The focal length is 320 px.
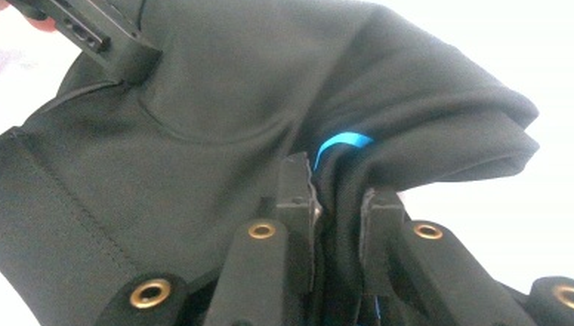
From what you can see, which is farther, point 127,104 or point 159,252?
point 127,104

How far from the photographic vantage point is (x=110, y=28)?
0.507 feet

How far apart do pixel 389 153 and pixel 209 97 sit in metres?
0.08

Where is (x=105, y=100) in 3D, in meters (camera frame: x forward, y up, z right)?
(0.172, 0.033, -0.096)

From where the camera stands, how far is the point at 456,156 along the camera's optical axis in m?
0.09

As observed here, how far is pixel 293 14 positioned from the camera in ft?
0.49

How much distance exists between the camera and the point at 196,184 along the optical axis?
0.13 m

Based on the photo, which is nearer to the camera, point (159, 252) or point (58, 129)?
point (159, 252)

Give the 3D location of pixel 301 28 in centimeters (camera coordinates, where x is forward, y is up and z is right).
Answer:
(14.2, 5.9, 0.6)

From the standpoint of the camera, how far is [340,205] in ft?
0.30

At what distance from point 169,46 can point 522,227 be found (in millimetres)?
192

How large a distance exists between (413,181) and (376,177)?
11 mm

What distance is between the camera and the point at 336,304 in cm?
8.6

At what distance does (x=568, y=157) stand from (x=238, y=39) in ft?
0.57

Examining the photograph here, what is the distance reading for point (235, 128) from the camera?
0.13 meters

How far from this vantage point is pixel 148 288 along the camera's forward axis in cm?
5.8

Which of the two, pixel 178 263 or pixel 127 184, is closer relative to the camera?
pixel 178 263

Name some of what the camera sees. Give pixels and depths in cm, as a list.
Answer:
- cloth [225, 98]: 13.6 cm
- blue strip [343, 138]: 10.1 cm
